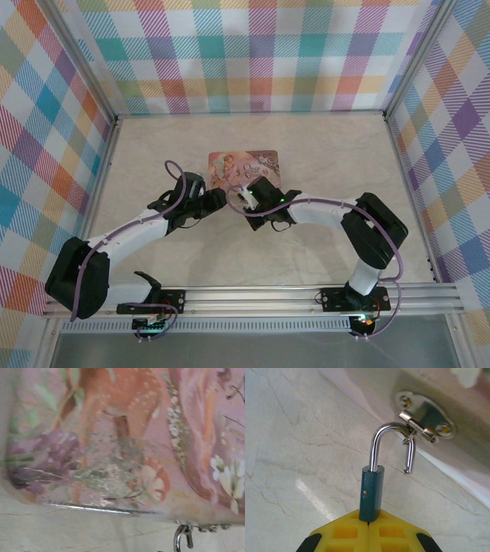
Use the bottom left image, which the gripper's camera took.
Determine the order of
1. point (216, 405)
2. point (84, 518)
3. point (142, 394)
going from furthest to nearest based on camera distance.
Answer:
1. point (84, 518)
2. point (216, 405)
3. point (142, 394)

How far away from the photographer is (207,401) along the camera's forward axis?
0.450 ft

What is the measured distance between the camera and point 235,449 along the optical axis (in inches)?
5.96

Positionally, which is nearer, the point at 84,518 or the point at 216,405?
the point at 216,405

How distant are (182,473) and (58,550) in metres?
0.101

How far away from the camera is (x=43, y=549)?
0.163 meters

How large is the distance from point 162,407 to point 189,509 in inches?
1.88

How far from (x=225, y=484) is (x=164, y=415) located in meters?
0.058

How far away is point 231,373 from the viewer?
15.3 cm

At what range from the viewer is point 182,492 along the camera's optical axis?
118 mm

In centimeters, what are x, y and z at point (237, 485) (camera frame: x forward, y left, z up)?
(15.0, -6.5, -1.5)

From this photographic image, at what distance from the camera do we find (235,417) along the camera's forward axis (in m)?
0.154

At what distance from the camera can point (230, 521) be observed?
0.472ft

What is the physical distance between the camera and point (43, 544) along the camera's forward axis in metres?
0.164

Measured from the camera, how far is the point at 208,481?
0.434 ft

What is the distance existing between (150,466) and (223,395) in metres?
0.070

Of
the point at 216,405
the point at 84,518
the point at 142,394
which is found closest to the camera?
the point at 142,394

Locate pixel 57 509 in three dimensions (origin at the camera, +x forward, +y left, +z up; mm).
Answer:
(172, 43, -33)

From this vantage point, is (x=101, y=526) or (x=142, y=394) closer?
(x=142, y=394)

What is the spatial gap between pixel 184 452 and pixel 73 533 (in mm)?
99

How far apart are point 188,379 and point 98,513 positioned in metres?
0.111

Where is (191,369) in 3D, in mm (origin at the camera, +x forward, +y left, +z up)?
(128, -32, 42)
